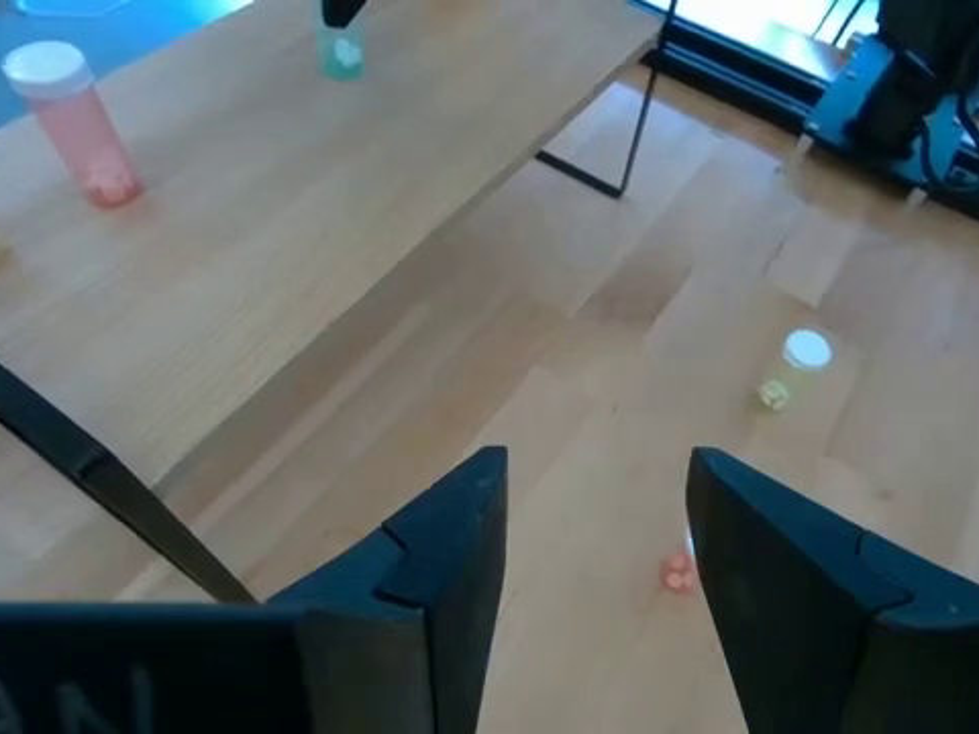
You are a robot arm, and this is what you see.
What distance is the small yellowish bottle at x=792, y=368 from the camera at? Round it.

41 centimeters.

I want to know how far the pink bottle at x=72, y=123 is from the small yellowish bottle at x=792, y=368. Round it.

38 centimeters.

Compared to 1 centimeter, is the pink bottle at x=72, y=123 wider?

Yes.

